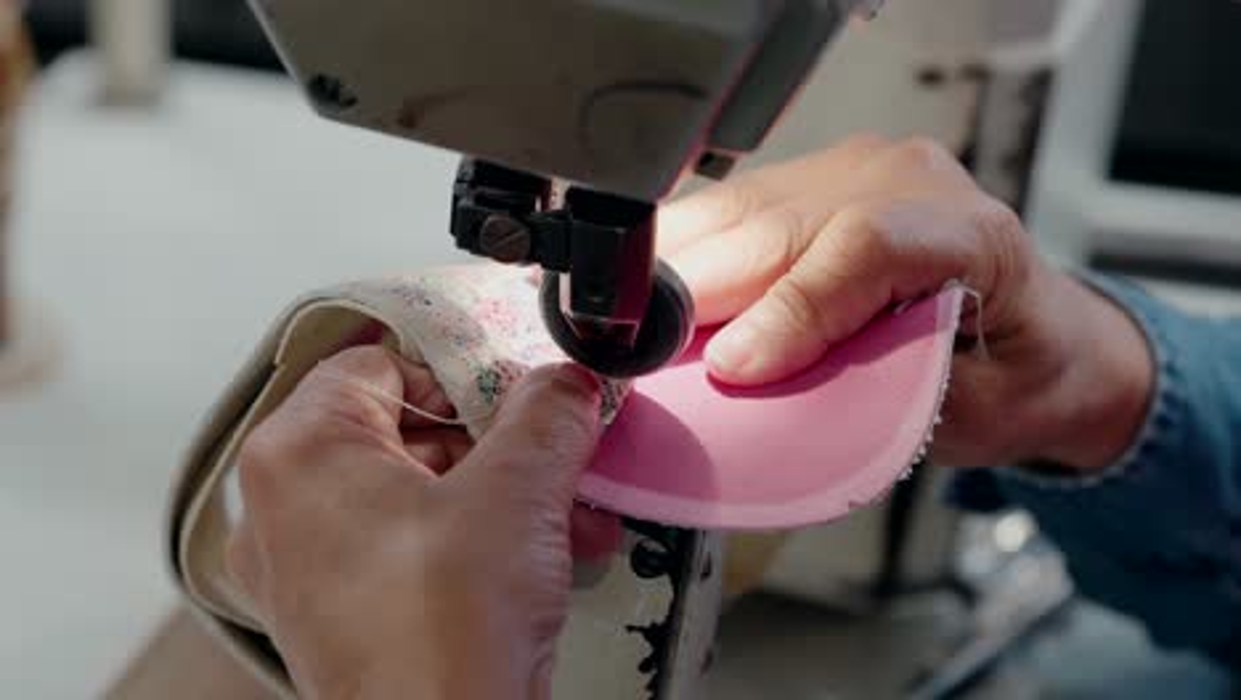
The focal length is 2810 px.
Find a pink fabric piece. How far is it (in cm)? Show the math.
Position in the image: (780, 430)
Opposite edges: (582, 497), (947, 372)
Apparent size = sqrt((947 - 582)^2 + (497 - 372)^2) = 386 px
Actual size ≈ 9.5 cm
Distance = focal length * actual size / apparent size = 2810 * 9.5 / 386 = 69.2 cm
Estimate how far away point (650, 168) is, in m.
0.608
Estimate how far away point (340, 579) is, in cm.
64.8
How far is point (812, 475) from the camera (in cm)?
67.8
